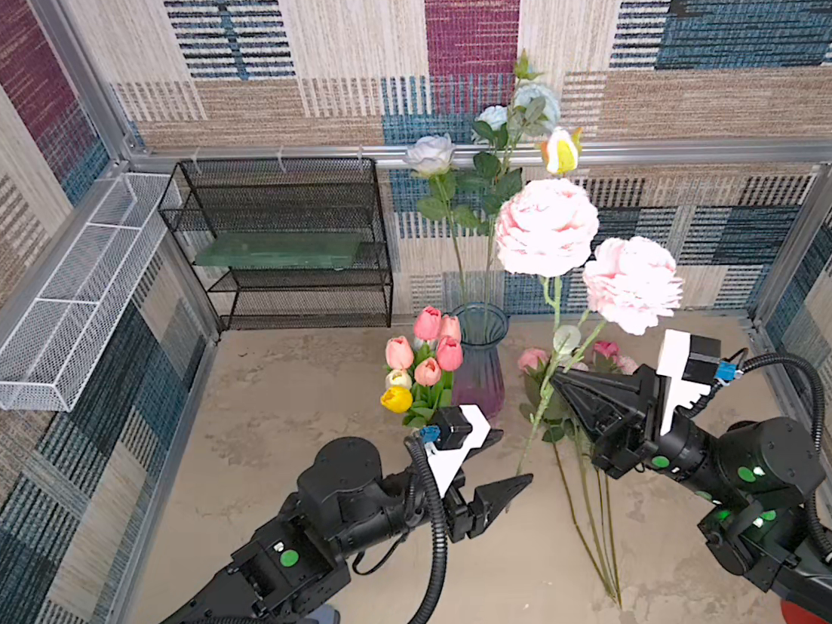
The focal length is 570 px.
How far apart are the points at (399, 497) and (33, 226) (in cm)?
64.0
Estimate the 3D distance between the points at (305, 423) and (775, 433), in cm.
81.7
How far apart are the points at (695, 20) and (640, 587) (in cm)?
83.6
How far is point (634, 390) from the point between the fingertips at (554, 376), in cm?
7.5
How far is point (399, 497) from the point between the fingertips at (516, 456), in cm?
14.1
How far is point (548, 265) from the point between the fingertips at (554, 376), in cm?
14.6
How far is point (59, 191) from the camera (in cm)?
81.2
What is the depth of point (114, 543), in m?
0.920
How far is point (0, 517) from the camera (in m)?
0.699
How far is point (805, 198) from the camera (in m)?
1.058
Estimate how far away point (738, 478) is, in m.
0.491
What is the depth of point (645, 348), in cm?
119.7
